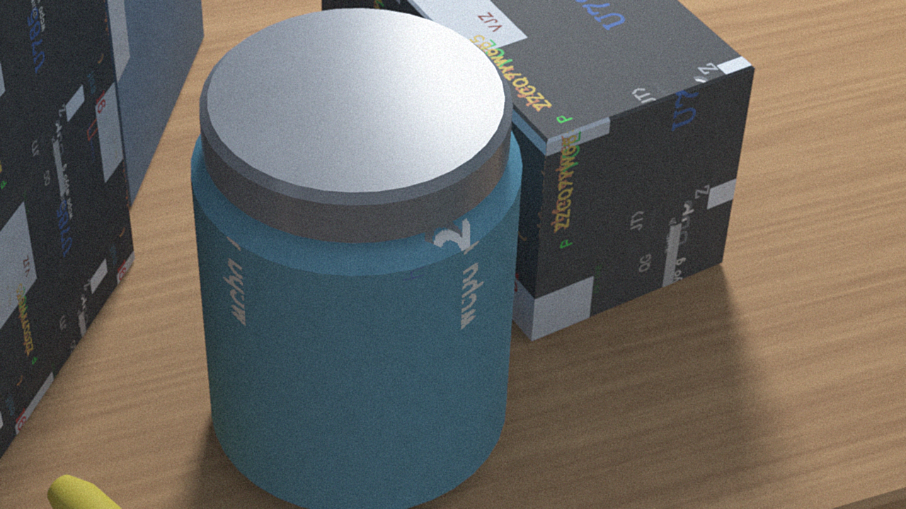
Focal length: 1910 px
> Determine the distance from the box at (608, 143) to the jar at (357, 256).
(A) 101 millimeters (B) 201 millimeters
A
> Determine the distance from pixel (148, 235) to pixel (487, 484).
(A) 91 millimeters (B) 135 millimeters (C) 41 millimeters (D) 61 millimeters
B
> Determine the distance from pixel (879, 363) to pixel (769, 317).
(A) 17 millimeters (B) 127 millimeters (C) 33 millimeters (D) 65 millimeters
C
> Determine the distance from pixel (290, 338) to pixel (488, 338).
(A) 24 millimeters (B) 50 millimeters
B
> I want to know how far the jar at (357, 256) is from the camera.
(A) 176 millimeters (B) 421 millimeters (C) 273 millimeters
B
